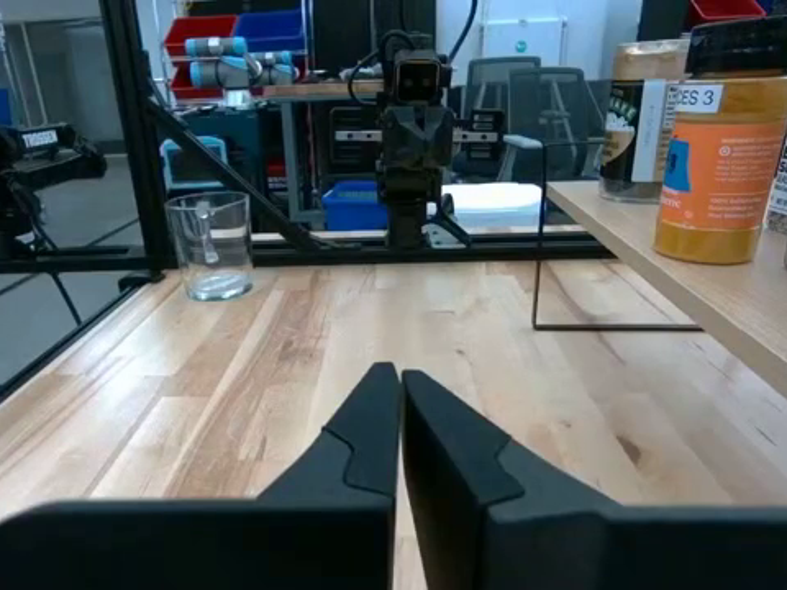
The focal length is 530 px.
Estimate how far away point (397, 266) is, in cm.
74.4
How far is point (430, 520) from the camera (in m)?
0.081
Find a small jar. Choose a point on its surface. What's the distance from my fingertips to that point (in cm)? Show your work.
Where the fingertips would meet: pixel (402, 390), depth ≈ 10.9 cm
Small jar: pixel (651, 59), depth ≈ 36.4 cm
Forward = object depth - fingertip depth = 36.4 - 10.9 = 25.5 cm
Right of the fingertips ≈ 19.8 cm
Down from the fingertips ≈ -18.4 cm
Straight-line distance = √(forward² + right² + down²) = √(25.5² + 19.8² + (-18.4)²) = 37.2 cm
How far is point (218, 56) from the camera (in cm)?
251.0
